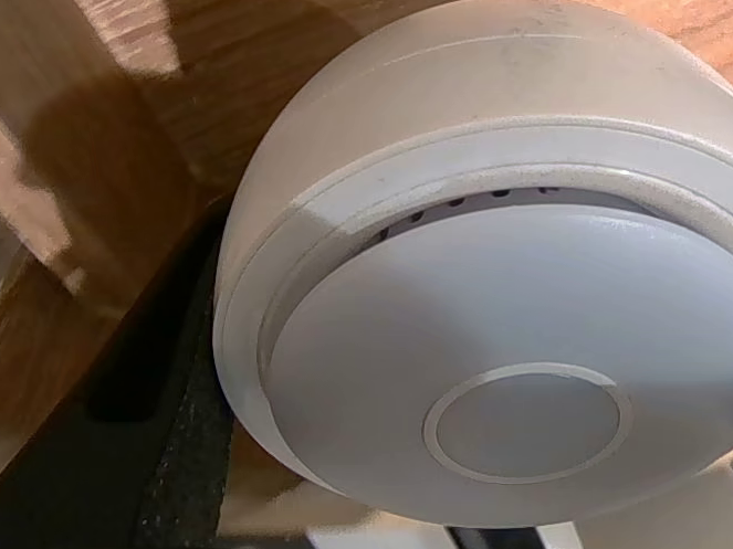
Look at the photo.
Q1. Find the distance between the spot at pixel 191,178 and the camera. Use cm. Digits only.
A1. 22.2

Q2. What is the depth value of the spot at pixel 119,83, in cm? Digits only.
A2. 19.9

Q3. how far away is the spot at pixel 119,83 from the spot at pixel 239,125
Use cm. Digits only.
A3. 3.4

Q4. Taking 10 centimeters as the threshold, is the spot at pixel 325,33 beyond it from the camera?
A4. Yep

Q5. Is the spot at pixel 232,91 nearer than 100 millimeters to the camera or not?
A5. Nope

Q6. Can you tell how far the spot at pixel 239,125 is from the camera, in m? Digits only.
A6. 0.216

